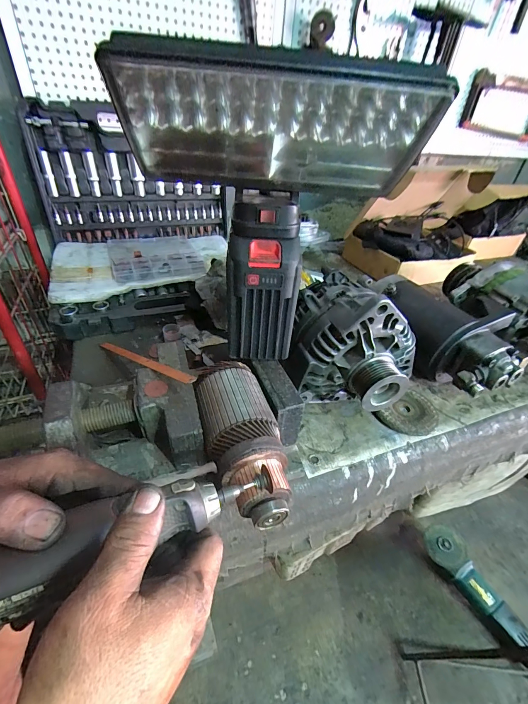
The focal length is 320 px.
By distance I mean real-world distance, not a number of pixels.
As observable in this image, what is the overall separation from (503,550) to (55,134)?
1.43 metres

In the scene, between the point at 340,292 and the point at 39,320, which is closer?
the point at 340,292

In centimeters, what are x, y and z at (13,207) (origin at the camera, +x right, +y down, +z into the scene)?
(-50.7, -29.1, 65.7)

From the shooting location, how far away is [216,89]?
0.695ft

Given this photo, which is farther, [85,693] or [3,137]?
[3,137]

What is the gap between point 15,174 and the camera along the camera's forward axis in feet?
2.15

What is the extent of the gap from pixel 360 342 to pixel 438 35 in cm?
82.4

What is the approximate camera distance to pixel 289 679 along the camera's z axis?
2.146 feet

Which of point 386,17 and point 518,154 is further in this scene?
point 518,154

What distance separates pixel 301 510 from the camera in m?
0.39

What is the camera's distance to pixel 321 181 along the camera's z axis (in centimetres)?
29.2

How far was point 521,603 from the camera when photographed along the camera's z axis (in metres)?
0.78

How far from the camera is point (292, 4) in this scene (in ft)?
2.12

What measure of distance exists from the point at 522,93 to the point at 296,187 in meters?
1.17

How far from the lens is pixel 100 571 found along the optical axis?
16.8 centimetres

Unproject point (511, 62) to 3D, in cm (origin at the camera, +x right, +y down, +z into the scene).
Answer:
(65.6, -76.6, 86.0)

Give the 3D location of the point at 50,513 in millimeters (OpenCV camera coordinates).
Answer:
(-125, 94, 189)

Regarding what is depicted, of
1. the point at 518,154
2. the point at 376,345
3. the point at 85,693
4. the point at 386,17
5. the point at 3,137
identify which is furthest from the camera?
the point at 518,154

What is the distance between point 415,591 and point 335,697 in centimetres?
29.4

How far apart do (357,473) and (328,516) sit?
0.07 m

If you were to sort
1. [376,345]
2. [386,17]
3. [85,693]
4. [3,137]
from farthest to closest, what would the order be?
1. [386,17]
2. [3,137]
3. [376,345]
4. [85,693]

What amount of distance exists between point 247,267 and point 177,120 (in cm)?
12.5

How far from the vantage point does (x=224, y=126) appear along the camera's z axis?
235 mm
